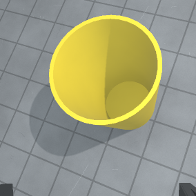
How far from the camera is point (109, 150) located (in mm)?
260

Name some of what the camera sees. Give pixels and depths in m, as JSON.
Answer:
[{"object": "cup", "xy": [107, 72], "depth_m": 0.245}]

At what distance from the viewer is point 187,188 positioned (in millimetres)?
106

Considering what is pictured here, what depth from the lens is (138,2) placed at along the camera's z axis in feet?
0.973

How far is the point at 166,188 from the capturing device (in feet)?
0.768

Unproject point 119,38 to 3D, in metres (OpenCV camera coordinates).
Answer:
(0.017, -0.047, 0.198)

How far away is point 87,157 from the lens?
10.41 inches

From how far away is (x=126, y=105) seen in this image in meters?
0.263

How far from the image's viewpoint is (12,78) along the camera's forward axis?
0.317 m

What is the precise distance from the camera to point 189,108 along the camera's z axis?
24.8 centimetres
